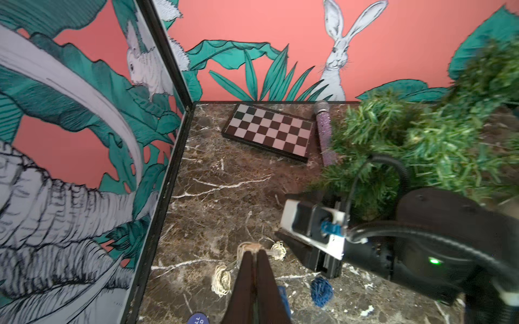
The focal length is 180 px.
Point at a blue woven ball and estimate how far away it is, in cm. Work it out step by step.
Location: (321, 290)
Edges: (312, 299), (329, 283)
Apparent size = √((329 − 312)² + (299 − 283)²) = 23 px
Actual size ≈ 4.8 cm
Distance = focal length × actual size / apparent size = 180 × 4.8 / 23 = 37.6 cm
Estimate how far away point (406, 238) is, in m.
0.146
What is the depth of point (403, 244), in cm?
15.5
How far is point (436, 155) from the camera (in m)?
0.187
